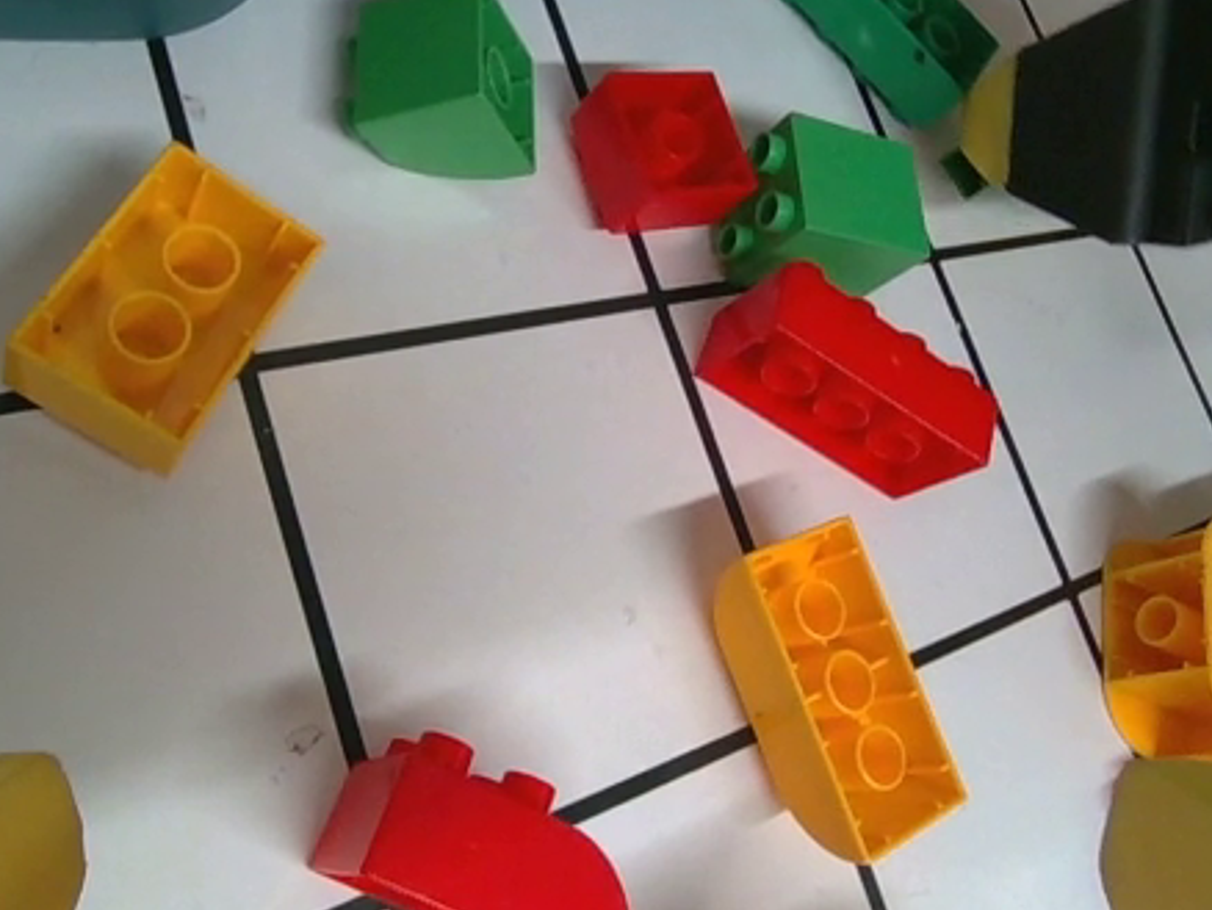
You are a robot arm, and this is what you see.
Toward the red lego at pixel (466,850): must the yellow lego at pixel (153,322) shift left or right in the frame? right
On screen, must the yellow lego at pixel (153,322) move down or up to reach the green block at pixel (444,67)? up
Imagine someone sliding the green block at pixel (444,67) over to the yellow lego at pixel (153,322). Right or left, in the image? left
